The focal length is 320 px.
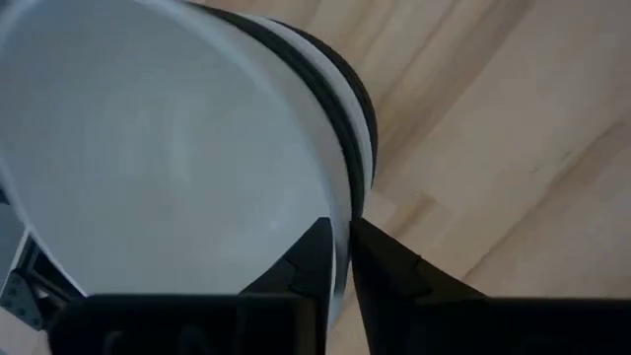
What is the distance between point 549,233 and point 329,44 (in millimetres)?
258

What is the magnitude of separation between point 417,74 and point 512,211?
0.150 m

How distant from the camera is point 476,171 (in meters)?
0.282

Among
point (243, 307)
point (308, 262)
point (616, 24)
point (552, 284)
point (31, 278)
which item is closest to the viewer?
point (243, 307)

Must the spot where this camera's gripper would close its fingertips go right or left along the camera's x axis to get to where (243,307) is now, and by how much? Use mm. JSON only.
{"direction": "left", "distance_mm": 18}

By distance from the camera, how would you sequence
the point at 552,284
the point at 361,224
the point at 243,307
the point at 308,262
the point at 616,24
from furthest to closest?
the point at 552,284 → the point at 616,24 → the point at 361,224 → the point at 308,262 → the point at 243,307

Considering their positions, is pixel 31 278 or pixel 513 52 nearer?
pixel 513 52

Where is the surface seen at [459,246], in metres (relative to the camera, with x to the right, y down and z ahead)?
(0.134, 0.062, 0.301)

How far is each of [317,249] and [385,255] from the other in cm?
1.6

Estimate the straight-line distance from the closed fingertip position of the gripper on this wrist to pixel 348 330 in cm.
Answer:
27.5

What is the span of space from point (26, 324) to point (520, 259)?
0.590 meters

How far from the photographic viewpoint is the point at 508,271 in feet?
0.984

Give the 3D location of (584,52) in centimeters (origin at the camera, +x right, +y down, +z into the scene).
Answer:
(20.8, -10.0, 24.6)

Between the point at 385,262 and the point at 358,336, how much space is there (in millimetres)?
310

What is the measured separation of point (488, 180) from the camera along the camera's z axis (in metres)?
0.282

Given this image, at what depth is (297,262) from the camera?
7.1 centimetres

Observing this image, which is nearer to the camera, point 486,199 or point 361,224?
point 361,224

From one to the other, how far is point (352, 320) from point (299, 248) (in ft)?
0.968

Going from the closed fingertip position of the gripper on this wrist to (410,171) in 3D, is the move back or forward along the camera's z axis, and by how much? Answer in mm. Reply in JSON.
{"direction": "forward", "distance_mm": 181}

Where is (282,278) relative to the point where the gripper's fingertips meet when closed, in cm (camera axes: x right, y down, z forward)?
(-1.7, 0.1, -4.5)

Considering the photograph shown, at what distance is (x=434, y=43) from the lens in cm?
26.2

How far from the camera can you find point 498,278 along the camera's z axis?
30.3cm

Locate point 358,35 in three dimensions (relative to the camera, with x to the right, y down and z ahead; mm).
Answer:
(34, -124, 269)

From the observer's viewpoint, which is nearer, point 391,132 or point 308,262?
point 308,262

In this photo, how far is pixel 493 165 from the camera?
0.278m

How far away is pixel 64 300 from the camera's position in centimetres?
37.3

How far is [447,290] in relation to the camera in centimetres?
6.0
